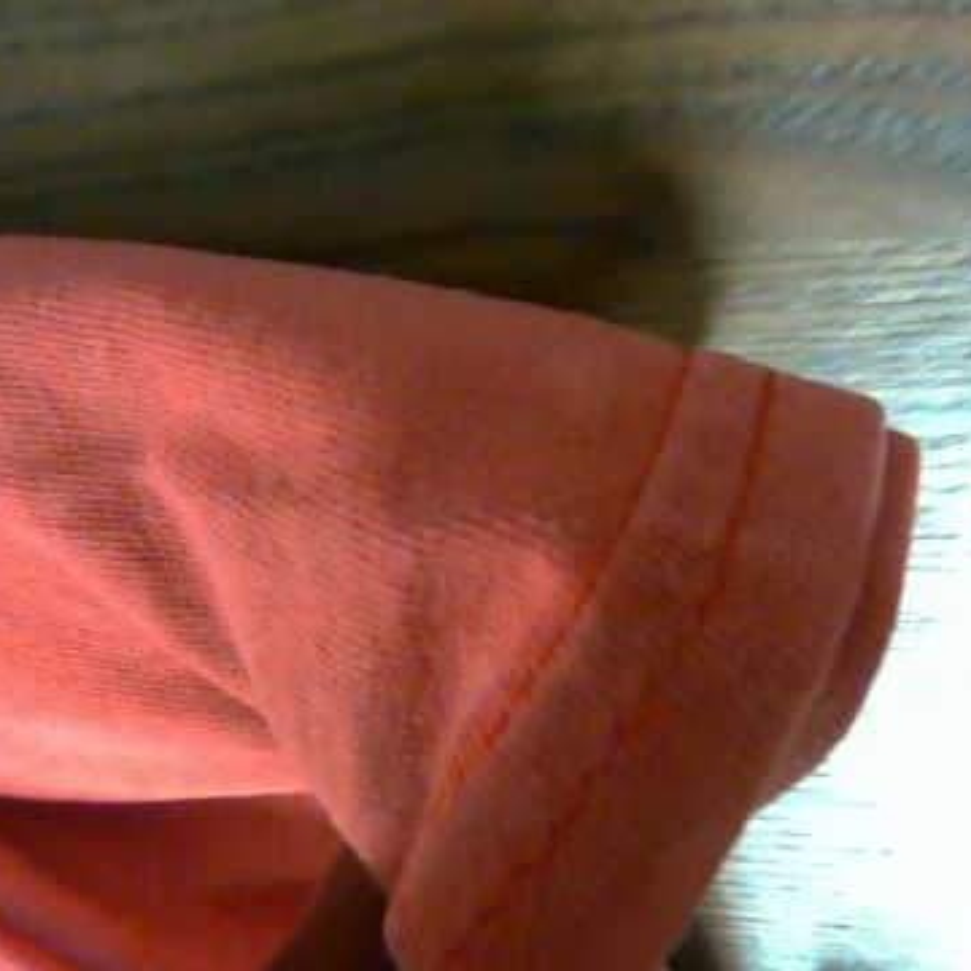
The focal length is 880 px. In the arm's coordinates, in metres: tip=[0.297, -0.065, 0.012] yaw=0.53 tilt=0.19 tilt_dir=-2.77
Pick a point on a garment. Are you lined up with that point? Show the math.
Garment: at (163, 562)
Where the gripper would land: (493, 671)
Offset right in the picture ≈ -0.033 m
Offset up in the picture ≈ 0.025 m
Picture right, in the arm's axes = (cos(yaw), sin(yaw)) = (cos(0.53), sin(0.53)) = (0.863, 0.506)
Picture up, in the arm's axes = (-sin(yaw), cos(yaw)) = (-0.506, 0.863)
Move = offset right × picture right + offset up × picture up = -0.033 × (0.863, 0.506) + 0.025 × (-0.506, 0.863) = (-0.041, 0.005) m
Target = tip + move = (0.297, -0.065) + (-0.041, 0.005) = (0.256, -0.060) m
Distance to move = √((-0.041)² + 0.005²) = 0.041 m
Lined up (within 0.02 m)? 0.041 ≥ 0.02, so no
